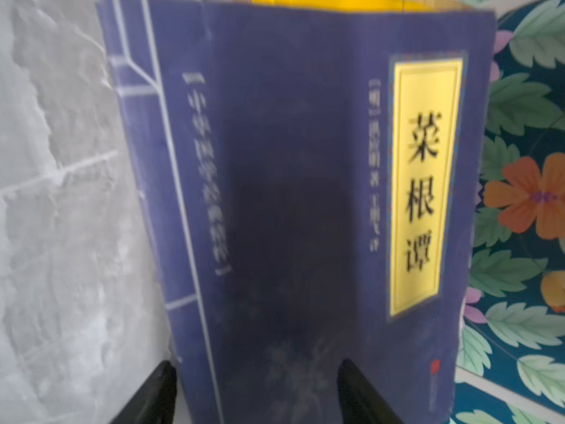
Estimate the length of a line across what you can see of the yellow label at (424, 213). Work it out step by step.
Real span ≈ 9.4 cm
Opposite edges: (423, 300), (428, 60)
Span in pixels = √((428 - 423)² + (300 - 60)²) = 240 px
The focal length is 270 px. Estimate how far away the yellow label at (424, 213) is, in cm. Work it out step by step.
Depth = focal length · real span / span in pixels = 270 · 9.4 / 240 = 10.6 cm
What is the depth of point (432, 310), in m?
0.130
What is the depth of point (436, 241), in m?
0.122
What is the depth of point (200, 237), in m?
0.076
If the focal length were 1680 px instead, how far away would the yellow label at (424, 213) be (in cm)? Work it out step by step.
Depth = focal length · real span / span in pixels = 1680 · 9.4 / 240 = 65.8 cm
